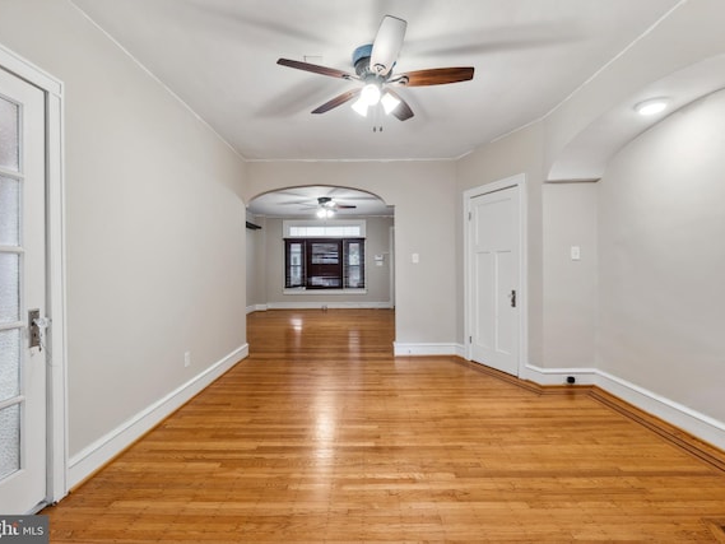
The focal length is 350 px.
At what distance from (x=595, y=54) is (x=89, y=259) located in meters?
3.45

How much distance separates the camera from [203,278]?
3.47 metres

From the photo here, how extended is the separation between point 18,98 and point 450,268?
4127mm

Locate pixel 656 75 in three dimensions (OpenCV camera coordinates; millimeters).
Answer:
(1806, -1204, 2106)

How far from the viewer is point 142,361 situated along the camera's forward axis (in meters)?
2.50

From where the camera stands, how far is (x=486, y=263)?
13.5 feet

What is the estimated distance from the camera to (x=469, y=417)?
2804 millimetres

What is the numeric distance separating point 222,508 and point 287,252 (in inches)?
329

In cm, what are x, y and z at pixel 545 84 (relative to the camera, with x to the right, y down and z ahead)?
(144, -147, 271)

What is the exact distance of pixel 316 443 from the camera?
2.41 meters

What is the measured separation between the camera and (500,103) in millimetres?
3011

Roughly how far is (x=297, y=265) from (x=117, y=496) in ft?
26.6

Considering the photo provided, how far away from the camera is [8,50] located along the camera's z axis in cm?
155

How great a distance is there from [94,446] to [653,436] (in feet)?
12.0

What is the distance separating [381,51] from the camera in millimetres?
1939

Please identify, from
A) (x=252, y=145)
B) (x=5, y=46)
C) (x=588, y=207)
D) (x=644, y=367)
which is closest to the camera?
(x=5, y=46)

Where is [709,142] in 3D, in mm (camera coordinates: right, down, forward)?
(2346, -880, 2318)

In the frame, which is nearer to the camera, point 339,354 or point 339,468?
point 339,468

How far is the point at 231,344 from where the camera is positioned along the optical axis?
165 inches

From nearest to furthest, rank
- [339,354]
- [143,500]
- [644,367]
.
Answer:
[143,500]
[644,367]
[339,354]

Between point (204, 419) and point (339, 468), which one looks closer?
point (339, 468)

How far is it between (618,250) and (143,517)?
3.93m

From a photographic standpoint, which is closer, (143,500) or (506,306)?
(143,500)
